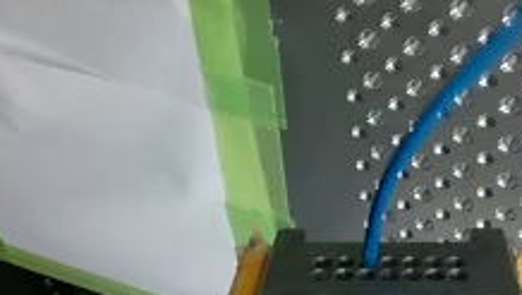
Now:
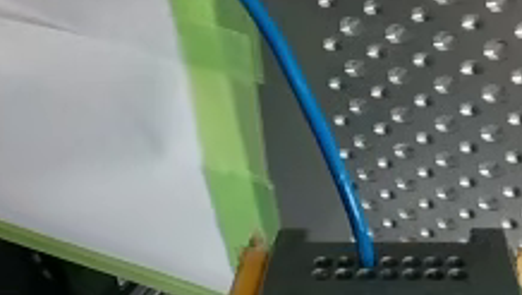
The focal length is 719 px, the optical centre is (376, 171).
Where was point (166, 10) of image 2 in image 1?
[195, 61]
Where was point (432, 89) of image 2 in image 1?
[447, 139]
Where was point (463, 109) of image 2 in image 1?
[477, 157]
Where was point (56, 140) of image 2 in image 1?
[80, 176]
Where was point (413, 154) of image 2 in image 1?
[428, 197]
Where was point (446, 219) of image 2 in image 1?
hidden
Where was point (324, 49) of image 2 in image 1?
[345, 99]
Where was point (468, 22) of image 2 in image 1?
[482, 79]
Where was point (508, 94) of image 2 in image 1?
[520, 145]
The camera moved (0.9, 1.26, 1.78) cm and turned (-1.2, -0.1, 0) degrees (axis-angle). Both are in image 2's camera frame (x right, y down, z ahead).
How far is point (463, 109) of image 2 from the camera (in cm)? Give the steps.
Same point in image 1: (477, 157)
Lens distortion: small
With the camera's turn undone = (477, 157) rotated by (1.2, 0.1, 0) degrees = (478, 142)
Shift in y = 142 - 109 = 33 px
Pixels from centre = 142 - 171 = -29 px
Depth = (focal length * move down - pixels from centre * move ahead) / shift = (719 * 1.26 - (-29) * 1.78) / 33 = (905.94 - (-51.62)) / 33 = 957.56 / 33 = 29.0 cm
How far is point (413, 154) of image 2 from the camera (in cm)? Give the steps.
Same point in image 1: (428, 197)
Lens distortion: small
With the camera's turn undone = (428, 197) rotated by (1.2, 0.1, 0) degrees = (429, 182)
Shift in y = 182 - 154 = 28 px
Pixels from centre = 182 - 171 = 11 px
Depth = (focal length * move down - pixels from centre * move ahead) / shift = (719 * 1.26 - 11 * 1.78) / 28 = (905.94 - 19.58) / 28 = 886.36 / 28 = 31.7 cm
